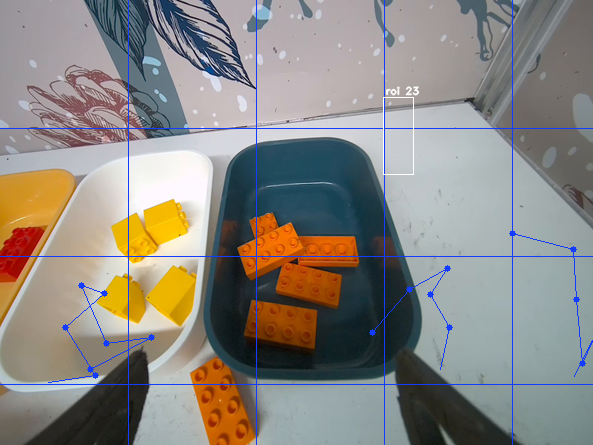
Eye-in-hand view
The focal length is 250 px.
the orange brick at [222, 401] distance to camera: 0.194 meters.
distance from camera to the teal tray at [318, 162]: 0.331 meters.
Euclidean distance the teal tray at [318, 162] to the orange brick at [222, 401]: 0.262 meters.
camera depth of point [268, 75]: 0.434 meters.
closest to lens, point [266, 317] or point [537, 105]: Point [266, 317].
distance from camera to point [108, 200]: 0.302 meters.
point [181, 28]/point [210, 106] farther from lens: Point [210, 106].
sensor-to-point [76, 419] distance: 0.058 meters.
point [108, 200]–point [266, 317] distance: 0.254 meters.
